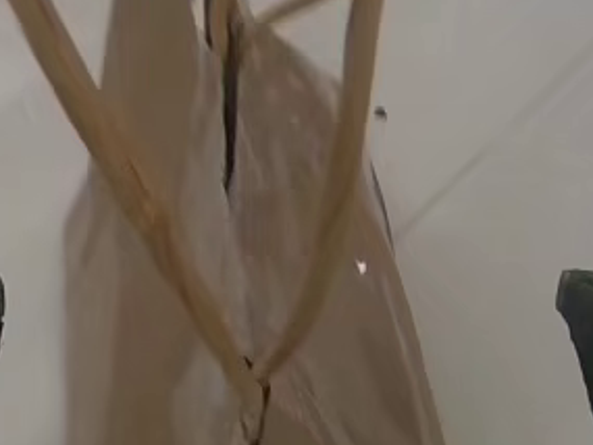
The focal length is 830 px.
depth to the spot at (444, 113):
13 inches
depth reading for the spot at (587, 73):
14 inches
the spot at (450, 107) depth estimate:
13 inches
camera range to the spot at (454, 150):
13 inches
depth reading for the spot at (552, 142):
13 inches
